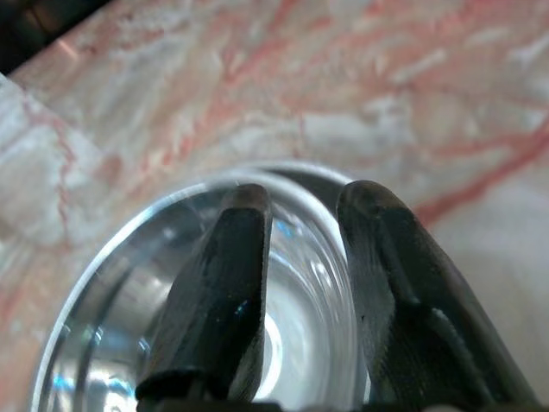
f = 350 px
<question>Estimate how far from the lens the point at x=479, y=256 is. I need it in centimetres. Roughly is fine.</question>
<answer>14 cm</answer>
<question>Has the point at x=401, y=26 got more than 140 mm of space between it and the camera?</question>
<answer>yes</answer>
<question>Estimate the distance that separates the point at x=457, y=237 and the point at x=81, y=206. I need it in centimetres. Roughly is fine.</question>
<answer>31 cm</answer>
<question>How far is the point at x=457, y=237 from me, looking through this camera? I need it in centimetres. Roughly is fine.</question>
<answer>15 cm</answer>
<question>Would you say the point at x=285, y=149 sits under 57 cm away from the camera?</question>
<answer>yes</answer>
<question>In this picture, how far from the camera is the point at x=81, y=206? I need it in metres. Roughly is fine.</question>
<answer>0.32 m</answer>
